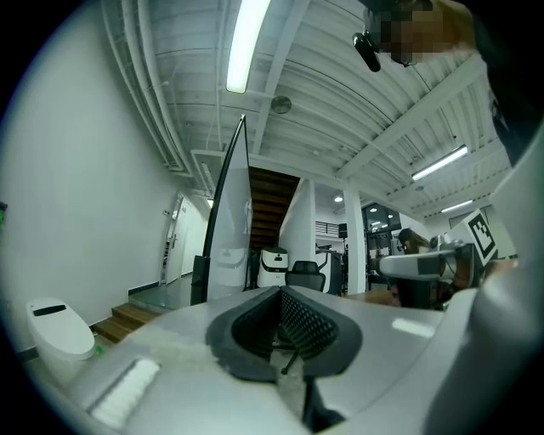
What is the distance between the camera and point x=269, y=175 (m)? 2.41 m.
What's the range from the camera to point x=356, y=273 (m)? 1.85 m.
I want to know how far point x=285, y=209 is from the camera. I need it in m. 3.04 m.
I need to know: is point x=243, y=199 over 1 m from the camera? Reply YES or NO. NO.
